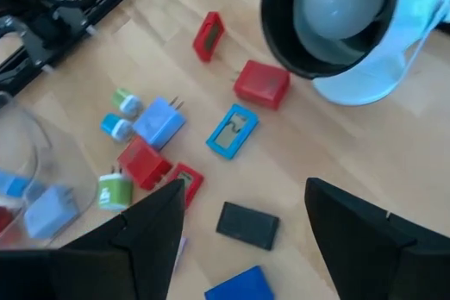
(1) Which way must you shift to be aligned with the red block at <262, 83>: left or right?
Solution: Looks like right.
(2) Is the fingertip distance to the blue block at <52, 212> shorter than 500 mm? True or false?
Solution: True.
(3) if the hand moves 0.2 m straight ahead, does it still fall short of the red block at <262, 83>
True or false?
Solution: True.
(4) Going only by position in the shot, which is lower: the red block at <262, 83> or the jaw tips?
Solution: The jaw tips are lower in the shot.
